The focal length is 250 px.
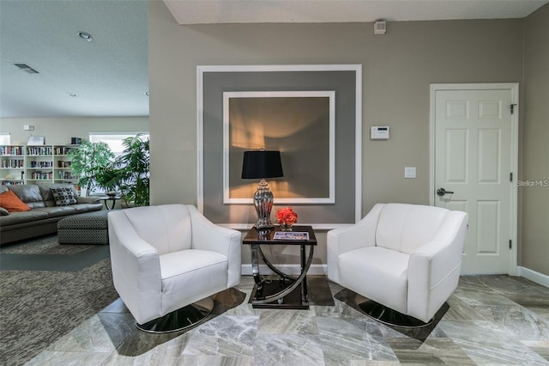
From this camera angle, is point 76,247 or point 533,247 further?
point 76,247

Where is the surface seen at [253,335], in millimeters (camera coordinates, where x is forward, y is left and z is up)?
(1681, 143, -1037)

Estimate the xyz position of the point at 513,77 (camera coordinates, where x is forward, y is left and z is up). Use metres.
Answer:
(2.58, -2.50, 1.10)

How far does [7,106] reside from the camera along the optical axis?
5.86 m

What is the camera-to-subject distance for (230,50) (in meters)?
2.62

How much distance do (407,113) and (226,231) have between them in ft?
7.24

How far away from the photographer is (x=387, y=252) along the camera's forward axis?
2.08 metres

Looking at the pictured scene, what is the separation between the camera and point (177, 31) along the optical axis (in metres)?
2.62

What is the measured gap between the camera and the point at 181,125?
2.65 m

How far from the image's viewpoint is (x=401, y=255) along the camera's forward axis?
2006mm

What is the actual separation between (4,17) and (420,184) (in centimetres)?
504

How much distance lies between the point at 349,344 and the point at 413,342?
0.43 m

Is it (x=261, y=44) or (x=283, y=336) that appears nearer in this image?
(x=283, y=336)

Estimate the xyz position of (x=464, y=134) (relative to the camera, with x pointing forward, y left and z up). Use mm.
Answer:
(2613, -2012, 513)

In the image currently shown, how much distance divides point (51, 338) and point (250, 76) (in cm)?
270

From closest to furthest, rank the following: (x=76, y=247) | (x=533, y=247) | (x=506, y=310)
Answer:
(x=506, y=310) → (x=533, y=247) → (x=76, y=247)

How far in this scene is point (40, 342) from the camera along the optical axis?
1.62 meters

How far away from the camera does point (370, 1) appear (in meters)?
2.28

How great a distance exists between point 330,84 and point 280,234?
165cm

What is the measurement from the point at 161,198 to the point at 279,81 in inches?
70.4

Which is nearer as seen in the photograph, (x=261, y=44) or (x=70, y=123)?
(x=261, y=44)

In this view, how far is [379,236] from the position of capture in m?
2.27

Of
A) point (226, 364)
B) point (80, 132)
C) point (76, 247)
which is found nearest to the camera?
point (226, 364)
